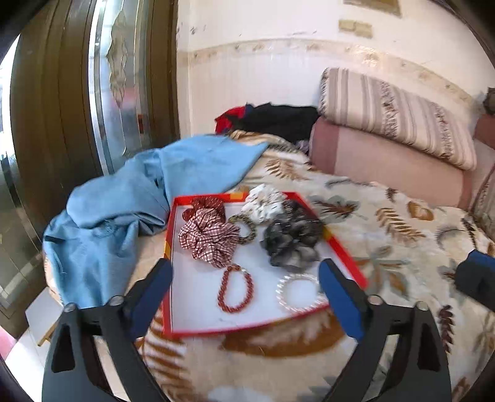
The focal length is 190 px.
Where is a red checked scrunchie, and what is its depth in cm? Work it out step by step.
Location: (210, 238)
Endpoints: (188, 221), (232, 255)
Span in the image = sqrt((232 - 188)^2 + (255 - 221)^2) = 56 px
Real span: about 8.3 cm
Depth = focal length * real span / span in the image = 190 * 8.3 / 56 = 28.2 cm
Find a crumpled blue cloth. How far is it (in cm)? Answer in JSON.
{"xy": [124, 210], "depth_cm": 28.5}
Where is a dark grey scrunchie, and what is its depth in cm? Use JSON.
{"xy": [292, 241], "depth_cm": 26.0}
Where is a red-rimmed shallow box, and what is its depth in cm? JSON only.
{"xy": [342, 255], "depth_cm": 27.1}
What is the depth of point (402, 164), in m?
0.511
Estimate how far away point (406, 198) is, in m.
0.483
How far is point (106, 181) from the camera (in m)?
0.412
